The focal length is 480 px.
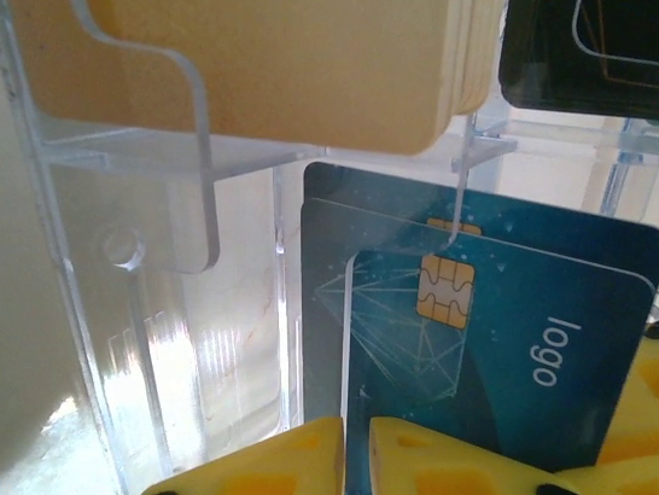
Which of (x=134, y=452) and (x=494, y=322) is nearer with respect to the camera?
(x=494, y=322)

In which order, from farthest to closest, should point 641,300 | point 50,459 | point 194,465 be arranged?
1. point 194,465
2. point 50,459
3. point 641,300

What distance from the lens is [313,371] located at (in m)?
0.087

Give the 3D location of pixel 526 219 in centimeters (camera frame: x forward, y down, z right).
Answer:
(6.3, -0.4, 2.7)

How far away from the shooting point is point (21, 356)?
7.2 centimetres

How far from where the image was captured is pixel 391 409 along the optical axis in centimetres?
8.3

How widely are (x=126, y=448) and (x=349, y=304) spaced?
2.15 inches

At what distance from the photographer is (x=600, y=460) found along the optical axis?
0.070 meters

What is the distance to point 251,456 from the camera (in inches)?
2.86

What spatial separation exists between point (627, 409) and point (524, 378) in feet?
0.070

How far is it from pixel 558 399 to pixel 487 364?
11mm

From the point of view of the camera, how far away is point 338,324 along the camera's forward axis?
81 millimetres

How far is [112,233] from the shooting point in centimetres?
7.9

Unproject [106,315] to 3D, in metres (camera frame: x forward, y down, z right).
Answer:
(0.082, 0.012, -0.038)

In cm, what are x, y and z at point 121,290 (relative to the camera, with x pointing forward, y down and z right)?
(8.3, 0.7, -3.6)

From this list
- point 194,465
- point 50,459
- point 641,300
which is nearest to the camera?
point 641,300

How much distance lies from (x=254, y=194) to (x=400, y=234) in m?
0.041

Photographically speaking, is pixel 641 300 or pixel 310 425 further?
pixel 310 425

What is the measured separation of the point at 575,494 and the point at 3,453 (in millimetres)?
84

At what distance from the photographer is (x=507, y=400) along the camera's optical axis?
2.84 inches

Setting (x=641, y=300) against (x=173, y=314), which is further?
(x=173, y=314)

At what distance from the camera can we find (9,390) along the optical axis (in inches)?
2.84

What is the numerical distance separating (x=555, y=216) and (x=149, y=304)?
0.231ft
